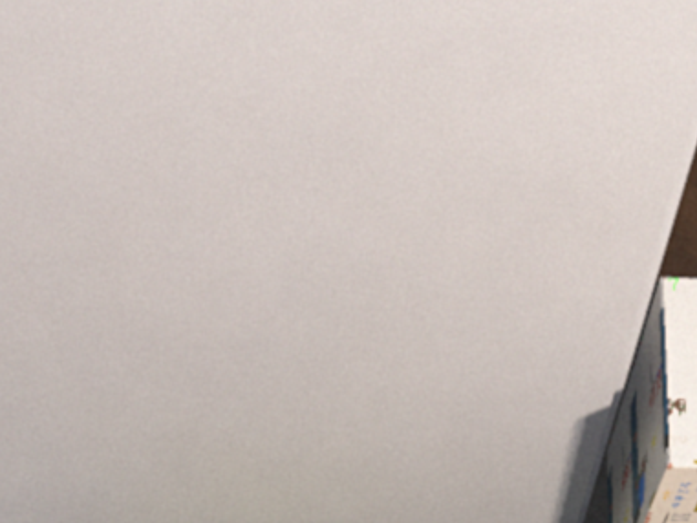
What's the length of the vector from the point at (633, 247) to the point at (641, 26)?
(A) 64mm (B) 249mm (C) 100mm (D) 158mm
(C) 100mm
How far off is the point at (30, 467) from whoever took this picture?
(A) 510mm (B) 271mm
(A) 510mm
For this image, determine the depth of the point at (641, 26).
(A) 320mm (B) 495mm
(A) 320mm
I want to know how far the point at (74, 92) is from the camera.
(A) 321mm (B) 649mm
(A) 321mm
